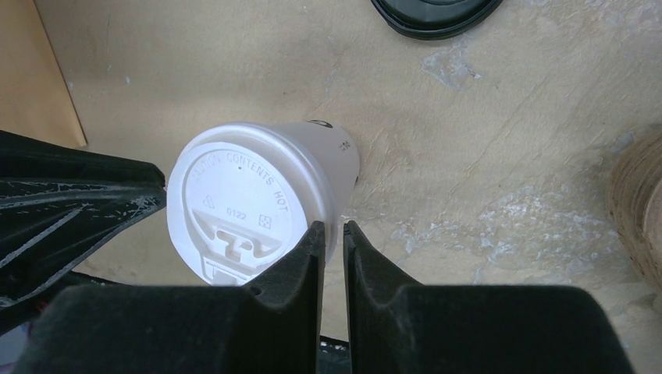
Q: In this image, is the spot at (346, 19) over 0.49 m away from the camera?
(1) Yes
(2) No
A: (2) No
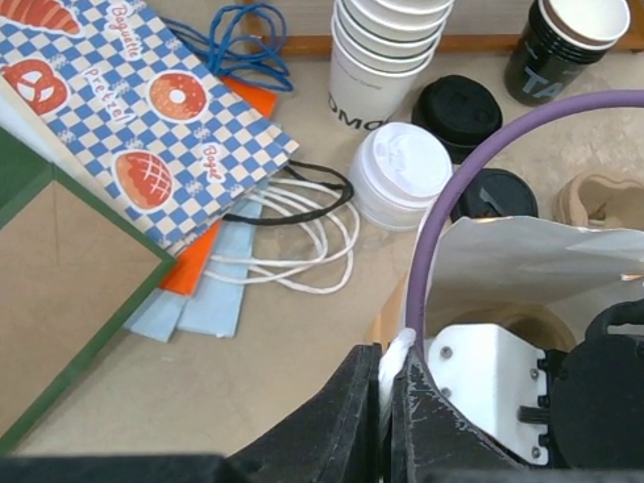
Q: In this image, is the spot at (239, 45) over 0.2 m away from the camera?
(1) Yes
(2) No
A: (1) Yes
